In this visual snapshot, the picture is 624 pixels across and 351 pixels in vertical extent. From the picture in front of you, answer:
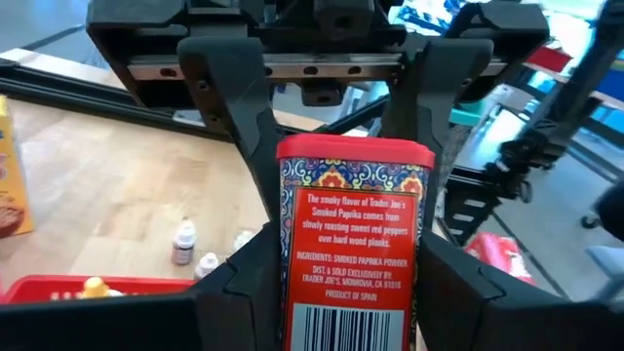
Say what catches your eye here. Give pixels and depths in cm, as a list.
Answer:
- paprika label (353,243): 8.5 cm

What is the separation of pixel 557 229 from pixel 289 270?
119.85 inches

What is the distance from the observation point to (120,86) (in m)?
0.525

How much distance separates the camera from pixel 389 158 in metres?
0.086

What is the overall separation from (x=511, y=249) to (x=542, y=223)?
2714 mm

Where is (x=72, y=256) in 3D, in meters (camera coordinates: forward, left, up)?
(0.284, 0.220, -0.071)

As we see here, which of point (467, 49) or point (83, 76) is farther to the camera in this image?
point (83, 76)

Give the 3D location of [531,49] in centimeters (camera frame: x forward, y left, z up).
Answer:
(13.7, -9.5, 5.7)

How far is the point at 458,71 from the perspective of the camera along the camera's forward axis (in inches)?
4.99

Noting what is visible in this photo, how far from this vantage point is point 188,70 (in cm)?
12.1

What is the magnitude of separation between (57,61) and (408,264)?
683 mm

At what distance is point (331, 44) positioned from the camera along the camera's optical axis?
5.44 inches

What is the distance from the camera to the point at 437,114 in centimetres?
12.6

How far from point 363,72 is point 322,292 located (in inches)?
4.05

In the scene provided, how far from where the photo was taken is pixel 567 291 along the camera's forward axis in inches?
71.72

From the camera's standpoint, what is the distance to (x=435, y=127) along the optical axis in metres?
0.125

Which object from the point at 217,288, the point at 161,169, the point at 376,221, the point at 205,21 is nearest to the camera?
the point at 217,288

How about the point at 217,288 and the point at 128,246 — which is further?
the point at 128,246
